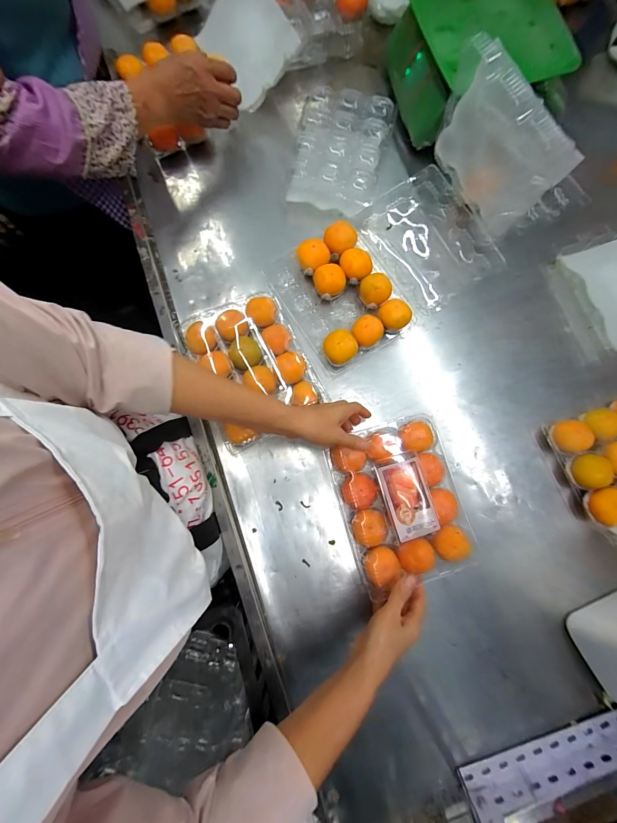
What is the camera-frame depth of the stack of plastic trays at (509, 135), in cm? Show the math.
Edges: (463, 45), (562, 181)
Physical span across the view ≈ 25.3 cm
Span in pixels = √((562 - 463)² + (181 - 45)²) = 168 px
Focal length ≈ 310 px
Depth = focal length · physical span / span in pixels = 310 · 25.3 / 168 = 46.7 cm
